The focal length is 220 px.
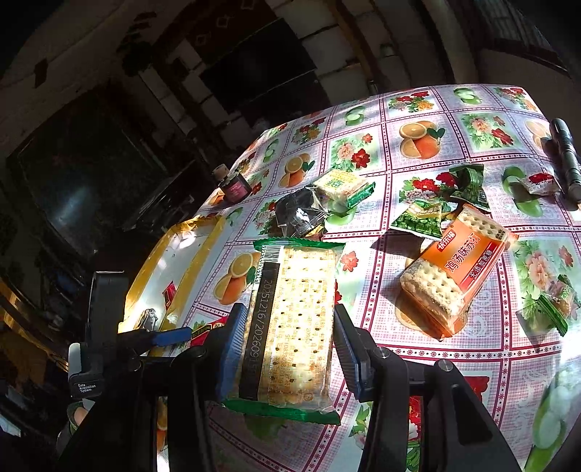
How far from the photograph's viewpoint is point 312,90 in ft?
6.349

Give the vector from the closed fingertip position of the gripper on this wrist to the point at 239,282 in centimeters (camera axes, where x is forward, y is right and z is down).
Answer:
(17.2, -6.6, 0.7)

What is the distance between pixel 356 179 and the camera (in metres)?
0.283

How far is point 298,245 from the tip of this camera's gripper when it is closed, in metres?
0.042

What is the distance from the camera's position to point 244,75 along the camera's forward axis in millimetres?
1915

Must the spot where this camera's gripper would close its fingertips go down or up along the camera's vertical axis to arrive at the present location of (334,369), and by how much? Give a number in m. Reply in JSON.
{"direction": "down", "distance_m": 0.061}

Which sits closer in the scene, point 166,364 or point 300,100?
point 166,364

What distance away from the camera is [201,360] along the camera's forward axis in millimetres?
73

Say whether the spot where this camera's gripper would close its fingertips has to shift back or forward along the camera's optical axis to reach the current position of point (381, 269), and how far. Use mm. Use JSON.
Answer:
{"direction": "forward", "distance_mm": 72}

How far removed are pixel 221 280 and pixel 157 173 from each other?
356.4cm

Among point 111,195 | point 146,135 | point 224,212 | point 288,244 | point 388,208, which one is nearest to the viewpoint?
point 288,244

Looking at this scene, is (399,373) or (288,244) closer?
(399,373)

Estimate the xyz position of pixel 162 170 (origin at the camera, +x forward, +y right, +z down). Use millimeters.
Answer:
(3063, -2033, -1315)

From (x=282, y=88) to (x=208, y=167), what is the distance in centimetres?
137.2

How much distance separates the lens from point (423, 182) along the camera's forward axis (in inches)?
9.61

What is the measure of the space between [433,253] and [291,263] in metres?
0.122

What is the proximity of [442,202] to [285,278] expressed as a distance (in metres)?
0.183

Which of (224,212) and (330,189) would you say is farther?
(224,212)

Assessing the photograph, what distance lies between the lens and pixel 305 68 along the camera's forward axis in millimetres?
1717

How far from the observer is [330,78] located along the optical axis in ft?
5.828

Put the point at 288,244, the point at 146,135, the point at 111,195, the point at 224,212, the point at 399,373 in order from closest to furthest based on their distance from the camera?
the point at 399,373 < the point at 288,244 < the point at 224,212 < the point at 111,195 < the point at 146,135

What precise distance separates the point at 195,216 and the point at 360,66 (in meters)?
2.196

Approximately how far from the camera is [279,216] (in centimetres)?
30.1

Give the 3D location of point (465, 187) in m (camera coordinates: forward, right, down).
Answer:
(0.174, 0.191, -0.067)

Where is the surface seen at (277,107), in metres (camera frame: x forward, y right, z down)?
(2.213, -0.106, -1.665)

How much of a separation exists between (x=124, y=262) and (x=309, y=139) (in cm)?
303.6

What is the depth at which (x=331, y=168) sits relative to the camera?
1.221 feet
